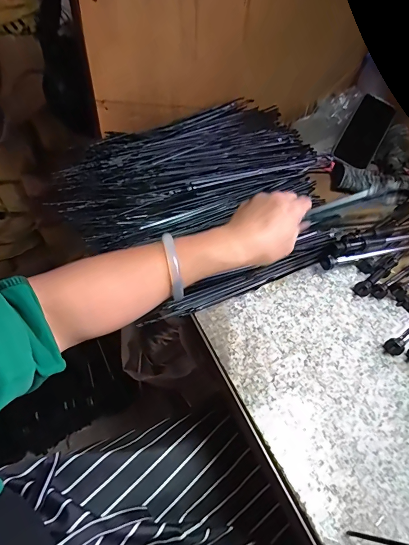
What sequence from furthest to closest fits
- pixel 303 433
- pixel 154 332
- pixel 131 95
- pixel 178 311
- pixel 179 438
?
pixel 154 332
pixel 131 95
pixel 179 438
pixel 178 311
pixel 303 433

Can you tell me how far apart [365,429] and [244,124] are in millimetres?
468

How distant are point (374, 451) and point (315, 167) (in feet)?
1.287

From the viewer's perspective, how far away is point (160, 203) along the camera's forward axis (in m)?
0.456

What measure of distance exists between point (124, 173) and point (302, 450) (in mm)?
401

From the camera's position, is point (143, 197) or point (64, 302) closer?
point (64, 302)

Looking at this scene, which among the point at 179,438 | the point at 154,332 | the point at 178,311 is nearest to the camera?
the point at 178,311

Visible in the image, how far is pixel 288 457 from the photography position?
1.027 ft

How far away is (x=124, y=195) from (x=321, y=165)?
31.2 centimetres

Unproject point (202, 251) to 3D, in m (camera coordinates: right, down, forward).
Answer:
(-0.002, -0.021, 0.329)

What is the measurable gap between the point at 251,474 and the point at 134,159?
1.523ft

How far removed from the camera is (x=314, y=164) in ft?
1.701

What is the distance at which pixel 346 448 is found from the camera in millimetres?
322

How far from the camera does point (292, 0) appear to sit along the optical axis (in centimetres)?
50.0

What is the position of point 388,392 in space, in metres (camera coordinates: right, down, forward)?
(0.203, 0.132, 0.361)

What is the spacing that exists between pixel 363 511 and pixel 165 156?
464mm

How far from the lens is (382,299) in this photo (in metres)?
0.437

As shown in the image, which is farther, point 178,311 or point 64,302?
point 178,311

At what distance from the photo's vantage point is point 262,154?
1.716ft

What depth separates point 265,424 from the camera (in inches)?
12.98

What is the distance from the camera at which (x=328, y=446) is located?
322mm

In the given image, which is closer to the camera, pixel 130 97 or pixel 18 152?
pixel 130 97

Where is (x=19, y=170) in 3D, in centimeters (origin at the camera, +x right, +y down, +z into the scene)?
(-53.4, -29.3, 94.6)
